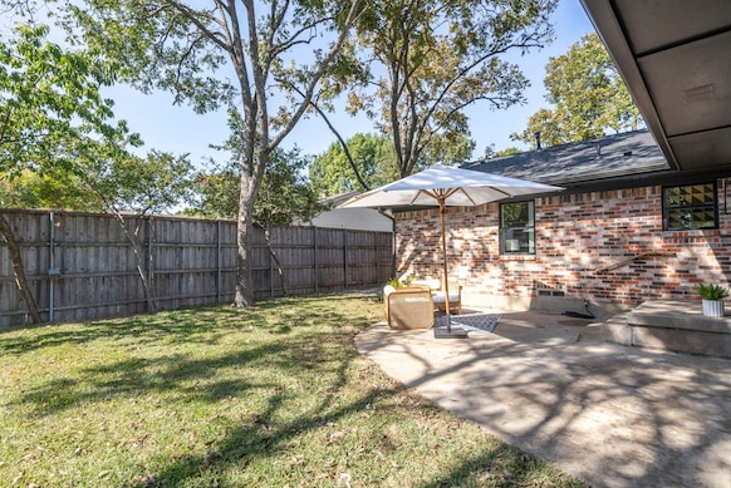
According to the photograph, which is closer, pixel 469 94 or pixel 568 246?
pixel 568 246

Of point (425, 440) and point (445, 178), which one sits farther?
point (445, 178)

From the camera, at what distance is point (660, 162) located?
650cm

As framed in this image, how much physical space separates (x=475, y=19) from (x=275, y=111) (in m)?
7.19

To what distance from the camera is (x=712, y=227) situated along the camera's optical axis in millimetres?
6302

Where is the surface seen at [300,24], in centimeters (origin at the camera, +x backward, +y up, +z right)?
(-1040, 603, -178)

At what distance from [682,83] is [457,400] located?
338 cm

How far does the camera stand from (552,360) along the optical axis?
4.46 metres

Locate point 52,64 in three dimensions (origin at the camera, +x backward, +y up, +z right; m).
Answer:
(-6.51, 3.08, -5.38)

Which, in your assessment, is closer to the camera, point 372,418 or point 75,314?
point 372,418

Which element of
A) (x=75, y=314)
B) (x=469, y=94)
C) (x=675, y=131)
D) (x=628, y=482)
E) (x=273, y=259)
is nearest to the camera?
(x=628, y=482)

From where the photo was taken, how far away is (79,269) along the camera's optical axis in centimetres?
774

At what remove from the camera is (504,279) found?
8.68 metres

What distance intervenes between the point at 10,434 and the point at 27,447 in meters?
0.31

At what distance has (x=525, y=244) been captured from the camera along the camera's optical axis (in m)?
8.48

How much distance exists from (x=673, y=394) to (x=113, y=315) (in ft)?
30.9

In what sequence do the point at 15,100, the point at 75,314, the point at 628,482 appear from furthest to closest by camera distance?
the point at 75,314
the point at 15,100
the point at 628,482

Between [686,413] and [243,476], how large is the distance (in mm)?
3383

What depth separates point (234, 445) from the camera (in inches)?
101

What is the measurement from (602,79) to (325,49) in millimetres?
17063

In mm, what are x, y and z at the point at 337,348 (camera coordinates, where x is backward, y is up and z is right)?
(-5168, -1429, -387)

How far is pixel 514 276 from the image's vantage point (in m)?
8.53

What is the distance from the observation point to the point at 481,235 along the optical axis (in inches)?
356
